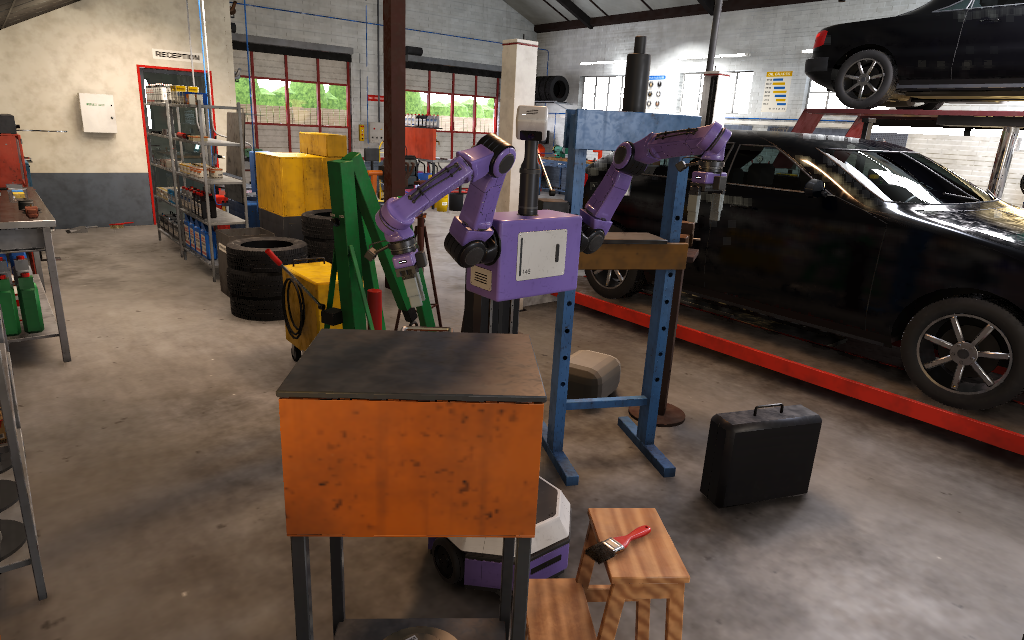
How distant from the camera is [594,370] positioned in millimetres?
3656

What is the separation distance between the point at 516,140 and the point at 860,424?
10.378 feet

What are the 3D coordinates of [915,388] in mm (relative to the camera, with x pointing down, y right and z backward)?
(403, 2376, -3780)

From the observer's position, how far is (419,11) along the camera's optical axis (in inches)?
532.58

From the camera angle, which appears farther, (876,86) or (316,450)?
(876,86)

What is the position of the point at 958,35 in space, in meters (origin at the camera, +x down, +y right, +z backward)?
(-2.810, 4.410, -6.341)

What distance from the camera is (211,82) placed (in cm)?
877.1

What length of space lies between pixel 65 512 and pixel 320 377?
1970mm

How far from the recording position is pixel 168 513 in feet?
8.362

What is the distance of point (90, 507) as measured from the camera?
100.82 inches

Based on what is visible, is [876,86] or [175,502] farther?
[876,86]

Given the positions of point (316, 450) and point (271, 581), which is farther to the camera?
point (271, 581)

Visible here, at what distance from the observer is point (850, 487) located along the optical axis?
3006 mm

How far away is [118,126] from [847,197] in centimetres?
850.9

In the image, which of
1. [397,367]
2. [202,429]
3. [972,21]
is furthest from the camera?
[972,21]

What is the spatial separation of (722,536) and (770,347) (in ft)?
7.000

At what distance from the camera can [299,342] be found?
3.981 metres

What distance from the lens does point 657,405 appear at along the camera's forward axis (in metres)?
3.151

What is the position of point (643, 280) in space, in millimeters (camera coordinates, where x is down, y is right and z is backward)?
(-322, 1070, -5226)

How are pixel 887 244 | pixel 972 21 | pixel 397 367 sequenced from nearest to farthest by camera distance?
pixel 397 367 < pixel 887 244 < pixel 972 21

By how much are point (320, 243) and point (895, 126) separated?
284.03 inches

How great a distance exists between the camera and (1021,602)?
2.298 meters

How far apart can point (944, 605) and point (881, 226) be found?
2153 millimetres
